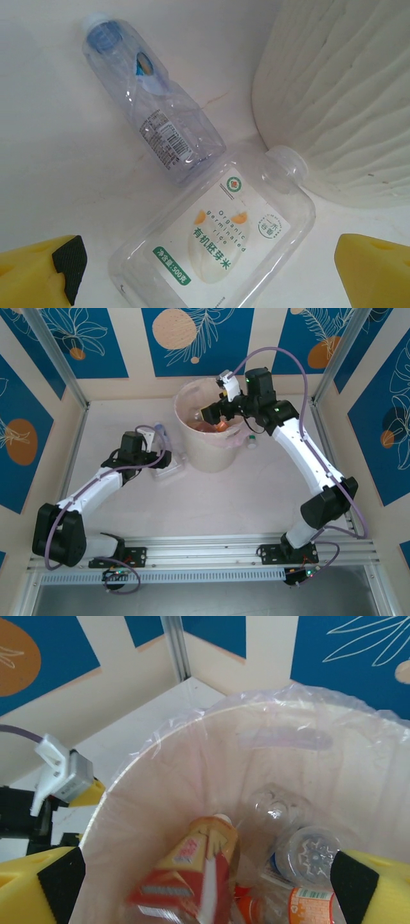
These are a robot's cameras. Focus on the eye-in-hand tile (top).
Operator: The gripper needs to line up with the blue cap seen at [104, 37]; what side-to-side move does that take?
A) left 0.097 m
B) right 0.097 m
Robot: A) left 0.097 m
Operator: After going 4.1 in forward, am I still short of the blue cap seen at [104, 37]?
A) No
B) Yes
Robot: B) Yes
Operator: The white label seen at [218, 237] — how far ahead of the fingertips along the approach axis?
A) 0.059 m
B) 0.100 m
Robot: A) 0.059 m
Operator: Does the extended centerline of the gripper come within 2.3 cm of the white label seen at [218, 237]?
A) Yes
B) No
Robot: B) No
